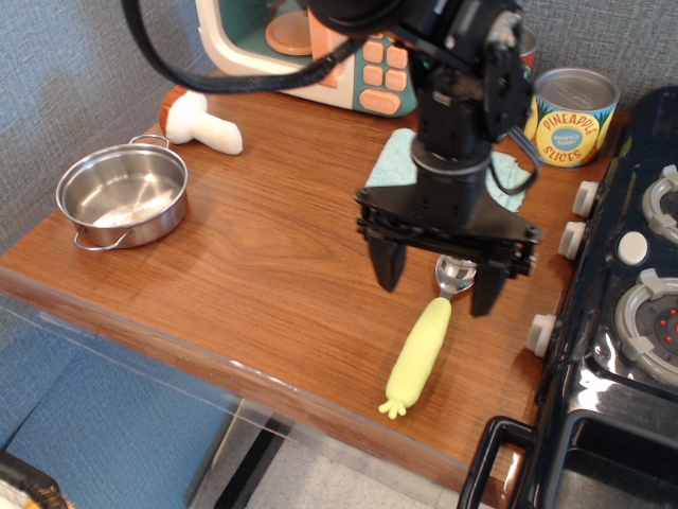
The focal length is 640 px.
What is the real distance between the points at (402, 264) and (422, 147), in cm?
10.5
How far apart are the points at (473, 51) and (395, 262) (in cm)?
16.0
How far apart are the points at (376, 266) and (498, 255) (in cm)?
7.4
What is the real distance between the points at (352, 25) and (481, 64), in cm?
6.8
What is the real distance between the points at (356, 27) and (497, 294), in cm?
19.1
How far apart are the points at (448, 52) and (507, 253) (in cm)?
13.7
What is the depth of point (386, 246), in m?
0.364
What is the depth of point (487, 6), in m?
0.239
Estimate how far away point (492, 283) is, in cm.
35.0
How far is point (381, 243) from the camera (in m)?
0.364
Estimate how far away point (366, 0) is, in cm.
19.3
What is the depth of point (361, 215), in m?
0.375
